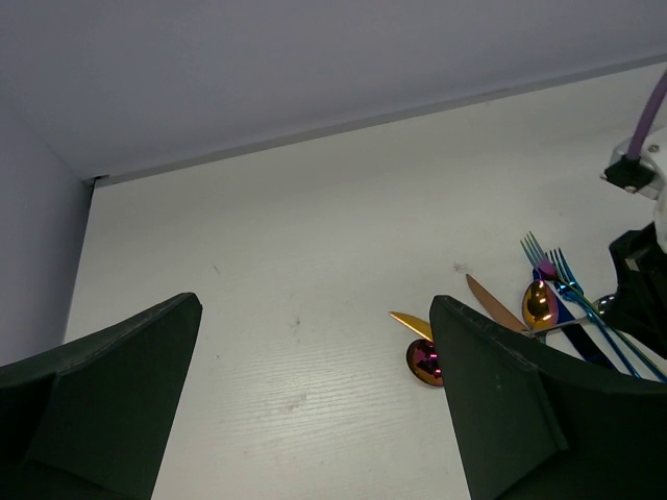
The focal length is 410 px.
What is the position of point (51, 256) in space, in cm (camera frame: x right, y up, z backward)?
(-39.1, -0.1, -56.7)

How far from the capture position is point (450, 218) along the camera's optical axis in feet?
1.627

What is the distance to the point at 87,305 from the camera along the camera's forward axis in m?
0.518

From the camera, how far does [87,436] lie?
8.1 centimetres

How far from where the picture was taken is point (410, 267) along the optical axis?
0.469 m

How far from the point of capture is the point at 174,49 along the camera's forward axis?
512 mm

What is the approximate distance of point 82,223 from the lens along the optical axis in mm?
646

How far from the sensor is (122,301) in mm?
511

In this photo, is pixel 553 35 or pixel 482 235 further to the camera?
pixel 553 35

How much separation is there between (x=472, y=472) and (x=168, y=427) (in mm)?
89

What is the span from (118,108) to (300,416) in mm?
484

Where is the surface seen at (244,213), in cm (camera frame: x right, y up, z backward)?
(-11.5, 5.9, -55.5)

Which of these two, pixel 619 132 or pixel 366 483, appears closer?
pixel 366 483

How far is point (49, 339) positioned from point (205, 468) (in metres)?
0.301

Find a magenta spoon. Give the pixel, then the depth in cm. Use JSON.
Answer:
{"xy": [422, 359], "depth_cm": 39.8}

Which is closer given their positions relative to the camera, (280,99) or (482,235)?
(482,235)

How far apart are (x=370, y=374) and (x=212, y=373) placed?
171 mm

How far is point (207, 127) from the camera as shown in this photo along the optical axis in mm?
613
